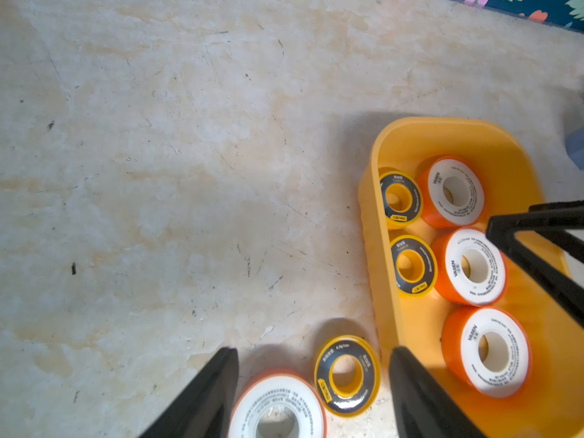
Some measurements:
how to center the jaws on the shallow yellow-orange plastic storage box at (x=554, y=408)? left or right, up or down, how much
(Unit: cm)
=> right by 17.8cm / down by 11.5cm
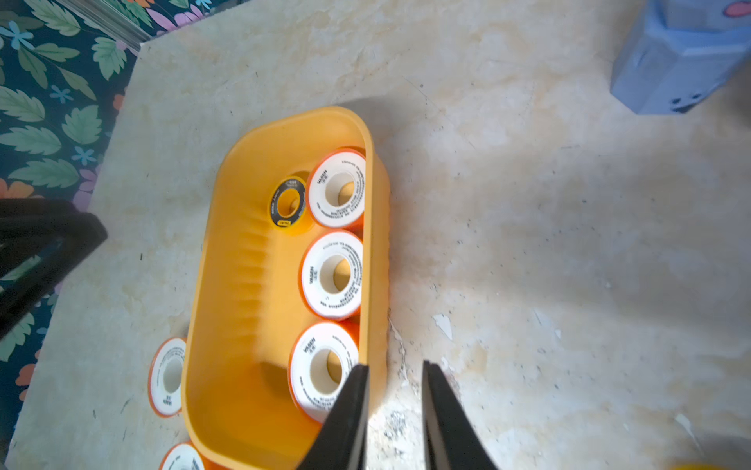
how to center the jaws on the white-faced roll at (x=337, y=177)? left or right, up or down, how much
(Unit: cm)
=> left by 4.5cm / up by 1.9cm
